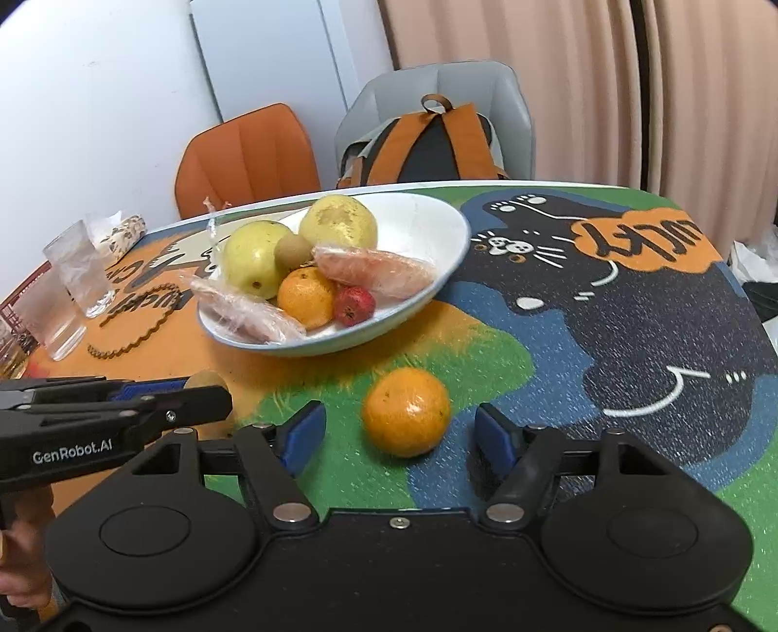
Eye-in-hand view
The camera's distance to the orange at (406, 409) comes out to 5.7 inches.
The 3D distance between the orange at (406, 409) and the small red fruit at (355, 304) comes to 3.6 inches.
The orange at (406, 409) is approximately 1.5 inches in width.
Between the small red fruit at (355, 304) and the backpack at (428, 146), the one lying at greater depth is the backpack.
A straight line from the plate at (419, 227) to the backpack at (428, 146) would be 17.9 inches long.
